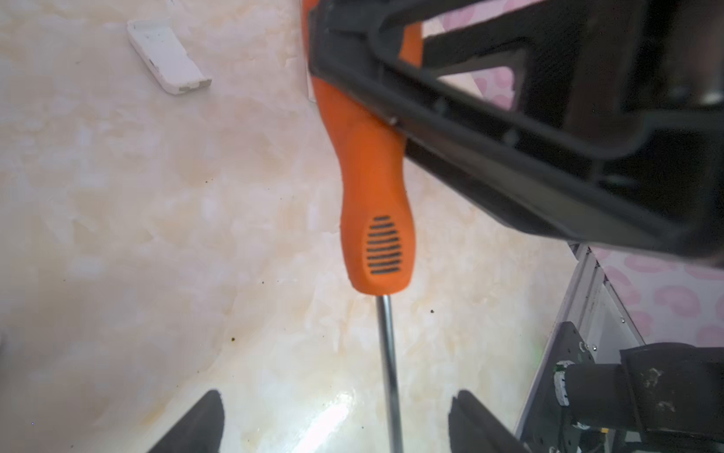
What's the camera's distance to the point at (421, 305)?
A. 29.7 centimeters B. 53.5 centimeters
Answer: A
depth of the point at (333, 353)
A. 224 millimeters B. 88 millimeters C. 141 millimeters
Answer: A
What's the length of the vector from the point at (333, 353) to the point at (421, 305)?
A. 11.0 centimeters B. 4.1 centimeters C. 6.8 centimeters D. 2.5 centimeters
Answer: A
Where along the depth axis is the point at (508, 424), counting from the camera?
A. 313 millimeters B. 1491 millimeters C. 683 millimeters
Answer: A
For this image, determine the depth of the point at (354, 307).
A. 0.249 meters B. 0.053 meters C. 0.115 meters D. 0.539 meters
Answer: A
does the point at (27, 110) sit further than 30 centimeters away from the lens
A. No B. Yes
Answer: A
